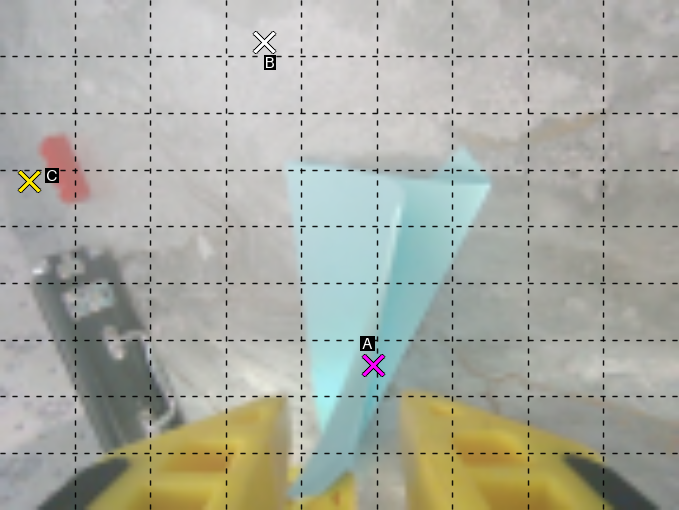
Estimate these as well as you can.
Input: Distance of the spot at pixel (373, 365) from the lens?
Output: 0.174 m
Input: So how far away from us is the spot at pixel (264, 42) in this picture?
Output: 0.158 m
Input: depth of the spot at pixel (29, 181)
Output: 0.693 m
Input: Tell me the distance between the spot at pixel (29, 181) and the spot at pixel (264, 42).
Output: 0.731 m
